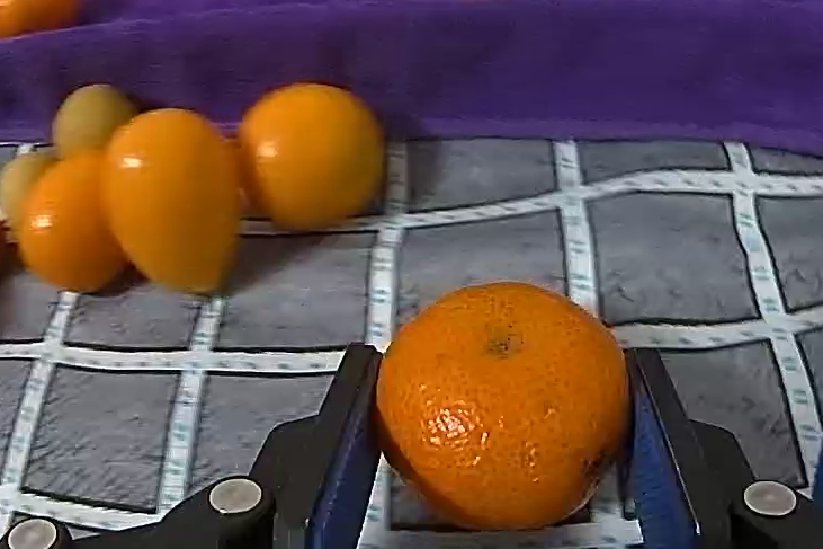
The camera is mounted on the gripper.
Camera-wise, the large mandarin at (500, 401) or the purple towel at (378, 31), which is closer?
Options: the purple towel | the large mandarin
the large mandarin

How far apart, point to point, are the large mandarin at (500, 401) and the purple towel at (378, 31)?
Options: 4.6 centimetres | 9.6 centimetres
9.6 centimetres

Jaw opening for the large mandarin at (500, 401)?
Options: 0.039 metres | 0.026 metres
0.039 metres

